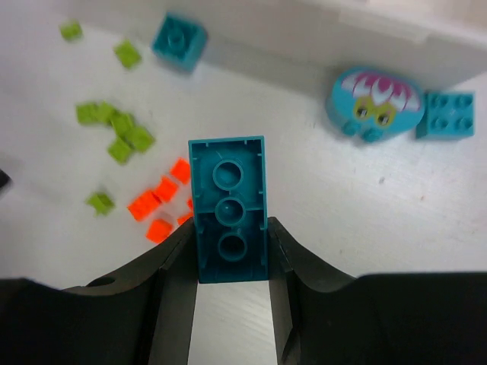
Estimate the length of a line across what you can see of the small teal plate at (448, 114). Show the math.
Actual size ≈ 3.3 cm
Edges: (445, 92), (445, 139)
Size in the image = 139 - 92 = 47 px
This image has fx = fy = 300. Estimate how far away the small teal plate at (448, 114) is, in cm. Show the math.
Distance from the camera = focal length * actual size / size in the image = 300 * 3.3 / 47 = 21.1 cm
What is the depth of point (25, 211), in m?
0.27
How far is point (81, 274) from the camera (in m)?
0.26
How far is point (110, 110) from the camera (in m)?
0.25
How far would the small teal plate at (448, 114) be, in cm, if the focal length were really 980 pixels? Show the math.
Distance from the camera = focal length * actual size / size in the image = 980 * 3.3 / 47 = 68.8 cm
